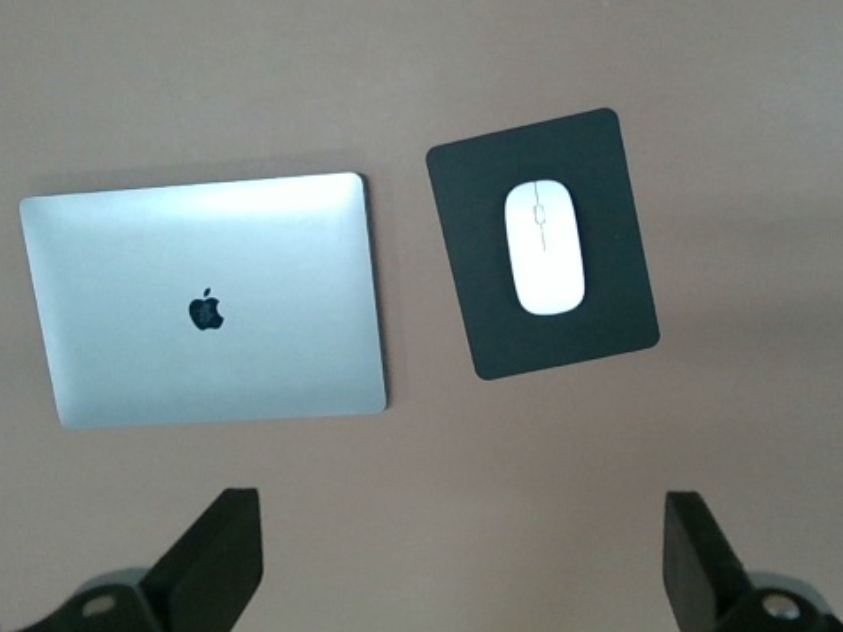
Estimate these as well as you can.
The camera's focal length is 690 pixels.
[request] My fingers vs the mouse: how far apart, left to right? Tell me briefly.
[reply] 4 cm to the right, approximately.
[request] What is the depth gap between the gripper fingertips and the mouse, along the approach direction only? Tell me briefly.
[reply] 40 cm forward.
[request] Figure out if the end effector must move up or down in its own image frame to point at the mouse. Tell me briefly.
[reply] Up, as the camera sees it.
